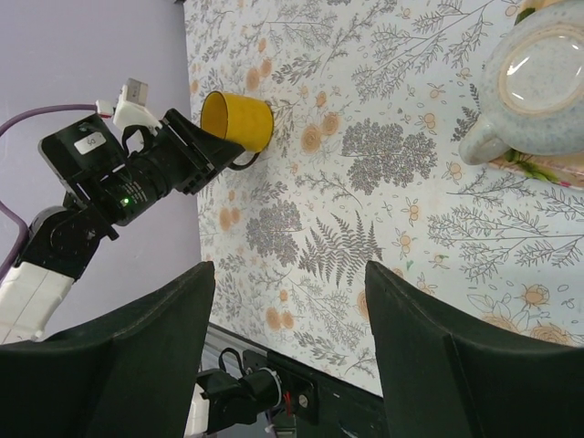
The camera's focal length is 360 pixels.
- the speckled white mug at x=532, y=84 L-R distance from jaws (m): 0.148 to the right
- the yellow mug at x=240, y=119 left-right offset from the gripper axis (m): 0.075 to the left
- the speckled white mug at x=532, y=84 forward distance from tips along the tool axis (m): 0.125
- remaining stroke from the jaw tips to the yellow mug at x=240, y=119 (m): 0.367
